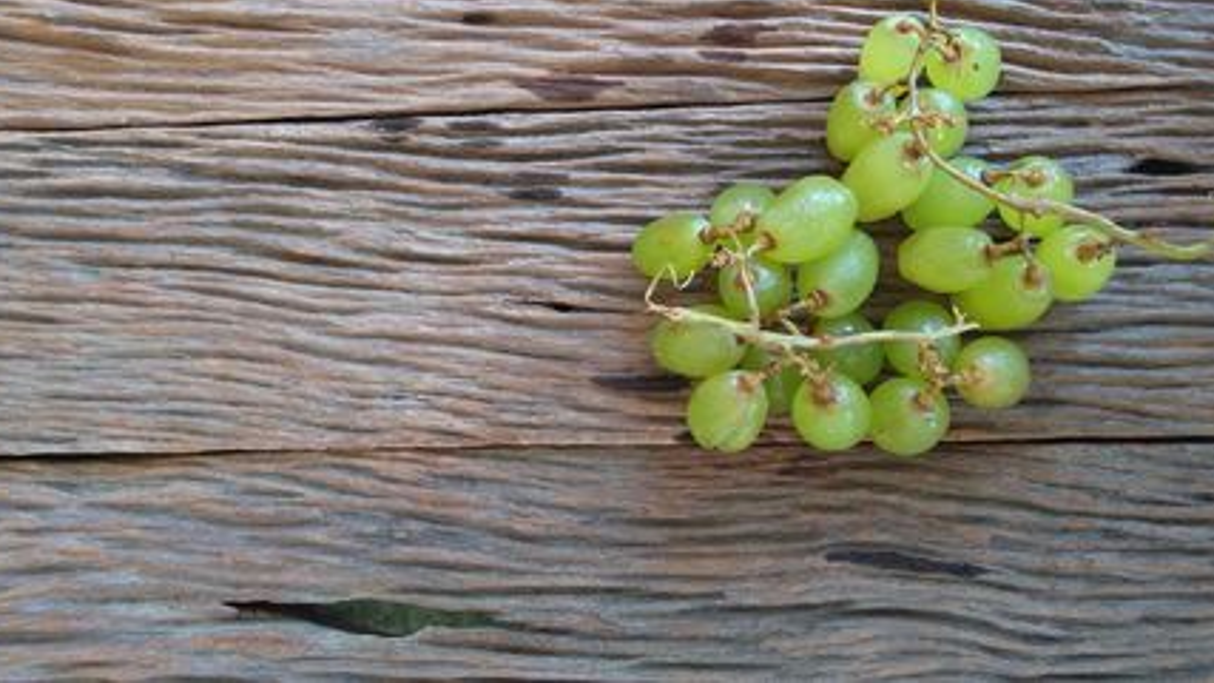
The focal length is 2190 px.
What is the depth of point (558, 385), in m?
0.593
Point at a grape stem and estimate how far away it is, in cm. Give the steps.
Position in the image: (800, 337)
Opposite edges: (646, 305), (976, 328)
Size in pixels = √((976 − 646)² + (328 − 305)²) = 331 px
Real size ≈ 8.1 cm
Depth = focal length × real size ÷ size in pixels = 2190 × 8.1 ÷ 331 = 53.6 cm
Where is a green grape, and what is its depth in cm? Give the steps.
Position in the image: (945, 257)
Opposite edges: (899, 260), (987, 254)
Size in pixels = √((987 − 899)² + (260 − 254)²) = 88 px
Real size ≈ 2.3 cm
Depth = focal length × real size ÷ size in pixels = 2190 × 2.3 ÷ 88 = 57.2 cm
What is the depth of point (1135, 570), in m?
0.597
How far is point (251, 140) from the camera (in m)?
0.595
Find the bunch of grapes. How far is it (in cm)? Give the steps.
Position in the image: (831, 263)
Opposite edges: (689, 405), (1053, 160)
Size in pixels = √((1053 − 689)² + (405 − 160)²) = 439 px
Real size ≈ 11.2 cm
Depth = focal length × real size ÷ size in pixels = 2190 × 11.2 ÷ 439 = 55.9 cm
